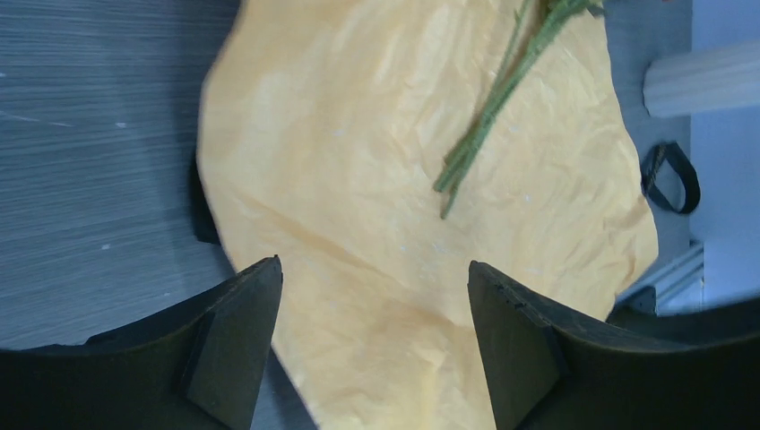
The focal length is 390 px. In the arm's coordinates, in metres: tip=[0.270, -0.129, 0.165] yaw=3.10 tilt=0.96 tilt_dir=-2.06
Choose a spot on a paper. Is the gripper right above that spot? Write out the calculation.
Paper: at (349, 81)
Where the gripper would land: (270, 235)
Offset right in the image ≈ 0.043 m
Offset up in the image ≈ 0.102 m
Image right, in the arm's axes = (cos(yaw), sin(yaw)) = (cos(3.10), sin(3.10)) = (-0.999, 0.042)
Image up, in the arm's axes = (-sin(yaw), cos(yaw)) = (-0.042, -0.999)
Move = offset right * image right + offset up * image up = 0.043 * (-0.999, 0.042) + 0.102 * (-0.042, -0.999) = (-0.047, -0.100) m
Target = tip + move = (0.270, -0.129) + (-0.047, -0.100) = (0.223, -0.229) m
Length of the move = sqrt((-0.047)^2 + (-0.100)^2) = 0.110 m
Lined up (within 0.02 m)? 0.110 >= 0.02, so no
